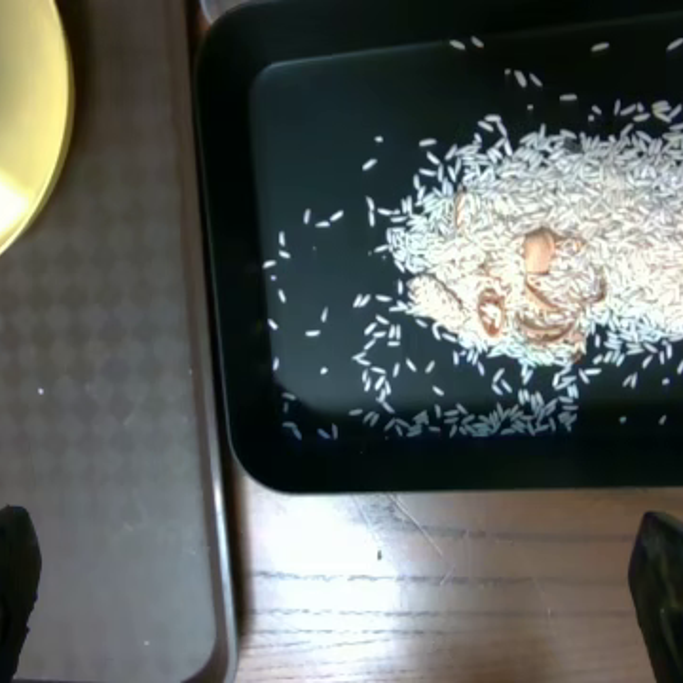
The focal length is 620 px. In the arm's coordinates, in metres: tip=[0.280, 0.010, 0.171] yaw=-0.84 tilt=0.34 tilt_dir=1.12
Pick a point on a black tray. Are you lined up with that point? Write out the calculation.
Black tray: at (325, 73)
Spot straight below the gripper: (382, 372)
Error right in the image ≈ -0.025 m
Error up in the image ≈ 0.127 m
Image right, in the arm's axes = (cos(yaw), sin(yaw)) = (cos(-0.84), sin(-0.84)) = (0.667, -0.745)
Image up, in the arm's axes = (-sin(yaw), cos(yaw)) = (0.745, 0.667)
Move = error right × image right + error up × image up = -0.025 × (0.667, -0.745) + 0.127 × (0.745, 0.667) = (0.078, 0.103) m
Target = tip + move = (0.280, 0.010) + (0.078, 0.103) = (0.358, 0.113) m
Distance to move = √(0.078² + 0.103²) = 0.129 m
Lined up (within 0.02 m)? 0.129 ≥ 0.02, so no
